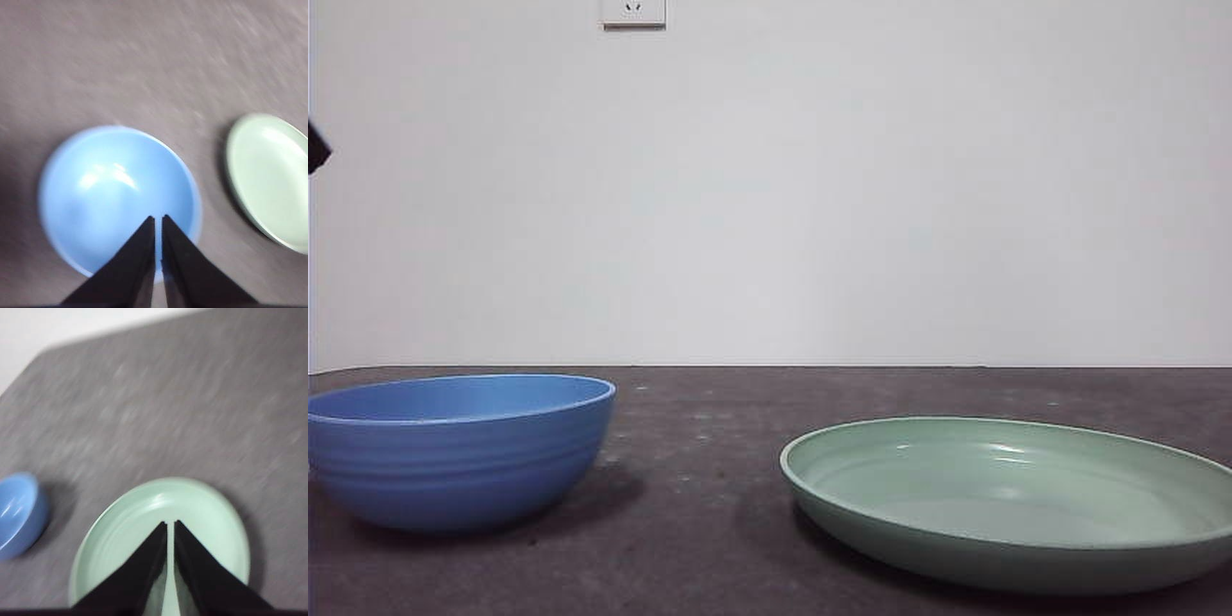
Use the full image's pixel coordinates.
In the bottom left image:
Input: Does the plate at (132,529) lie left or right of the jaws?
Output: left
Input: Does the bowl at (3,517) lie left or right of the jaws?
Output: left
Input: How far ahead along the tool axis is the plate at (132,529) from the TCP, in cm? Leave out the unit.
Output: 20.2
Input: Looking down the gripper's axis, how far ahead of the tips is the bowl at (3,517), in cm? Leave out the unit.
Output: 29.9
